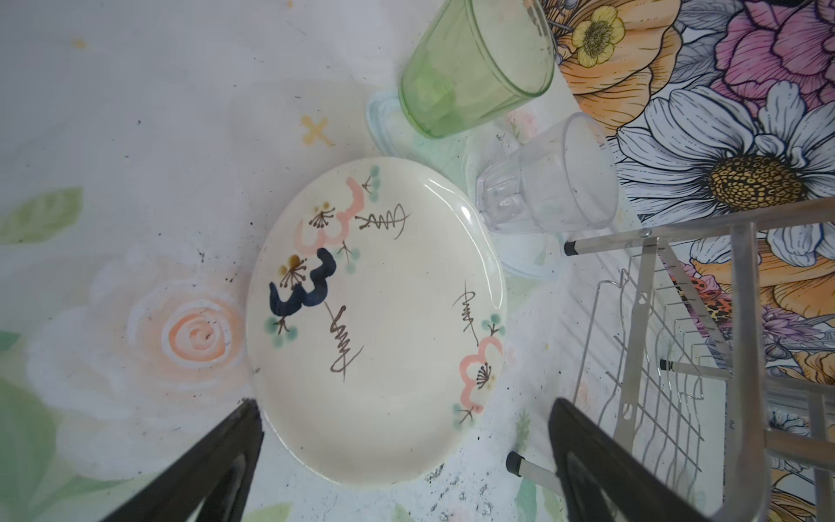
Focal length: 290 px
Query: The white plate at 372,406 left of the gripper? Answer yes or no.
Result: Yes.
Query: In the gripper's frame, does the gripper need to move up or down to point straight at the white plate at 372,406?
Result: Down.
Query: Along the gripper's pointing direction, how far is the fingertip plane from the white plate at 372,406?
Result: 2.9 inches forward.
